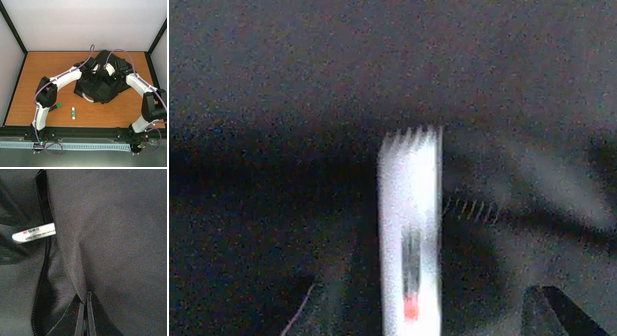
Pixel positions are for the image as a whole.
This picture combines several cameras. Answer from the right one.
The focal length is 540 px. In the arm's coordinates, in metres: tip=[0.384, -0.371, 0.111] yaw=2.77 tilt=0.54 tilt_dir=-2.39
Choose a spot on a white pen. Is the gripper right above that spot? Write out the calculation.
White pen: pixel (411, 260)
Spot straight below the gripper: (427, 317)
Offset right in the picture ≈ -0.003 m
Offset up in the picture ≈ 0.012 m
Picture right, in the arm's axes = (cos(yaw), sin(yaw)) = (cos(2.77), sin(2.77)) = (-0.932, 0.363)
Picture up, in the arm's axes = (-sin(yaw), cos(yaw)) = (-0.363, -0.932)
Move = offset right * picture right + offset up * picture up = -0.003 * (-0.932, 0.363) + 0.012 * (-0.363, -0.932) = (-0.002, -0.012) m
Goal = tip + move = (0.384, -0.371) + (-0.002, -0.012) = (0.382, -0.383) m
Distance to move = sqrt((-0.002)^2 + (-0.012)^2) = 0.012 m
Lined up (within 0.02 m)? 0.012 < 0.02, so yes
